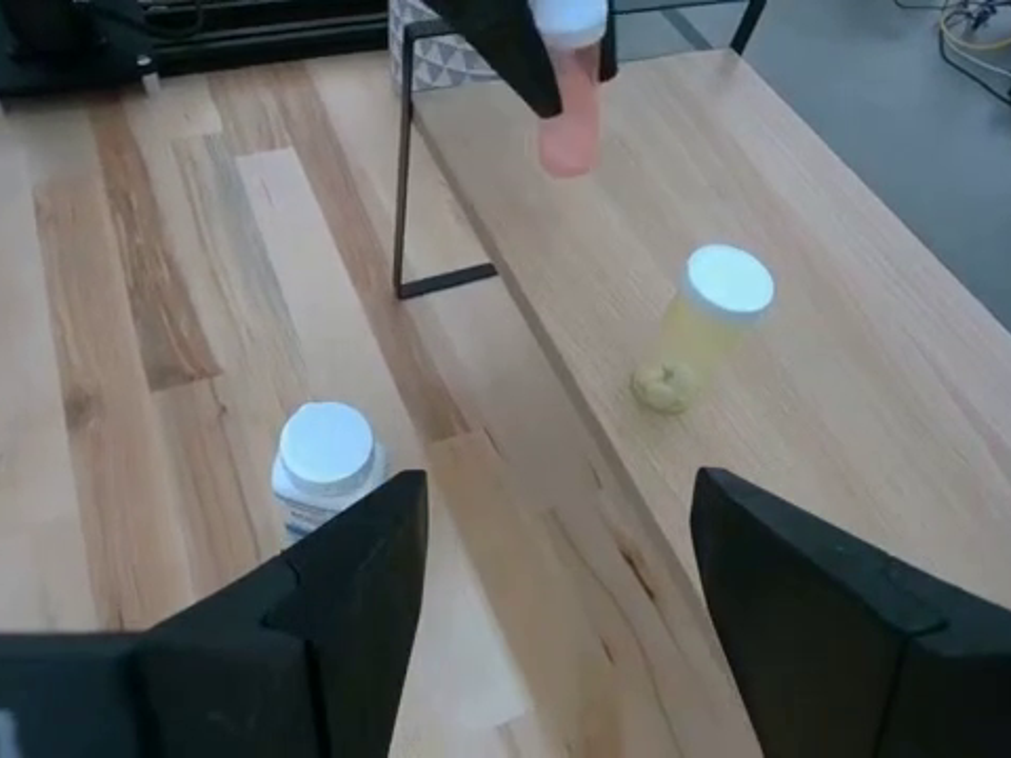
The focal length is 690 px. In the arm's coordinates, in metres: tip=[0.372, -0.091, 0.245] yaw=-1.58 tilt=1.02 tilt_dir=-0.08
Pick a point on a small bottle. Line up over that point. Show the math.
Small bottle: at (567, 116)
Going straight down, the gripper lands: below the image
Offset right in the image ≈ 0.016 m
Offset up in the image ≈ 0.187 m
Image right, in the arm's axes = (cos(yaw), sin(yaw)) = (cos(-1.58), sin(-1.58)) = (-0.009, -1.000)
Image up, in the arm's axes = (-sin(yaw), cos(yaw)) = (1.000, -0.009)
Move = offset right · image right + offset up · image up = 0.016 · (-0.009, -1.000) + 0.187 · (1.000, -0.009) = (0.187, -0.018) m
New position = tip + move = (0.372, -0.091) + (0.187, -0.018) = (0.559, -0.109) m
Distance to move = √(0.187² + (-0.018)²) = 0.188 m
Lined up before moving (within 0.02 m)? 0.188 ≥ 0.02, so no
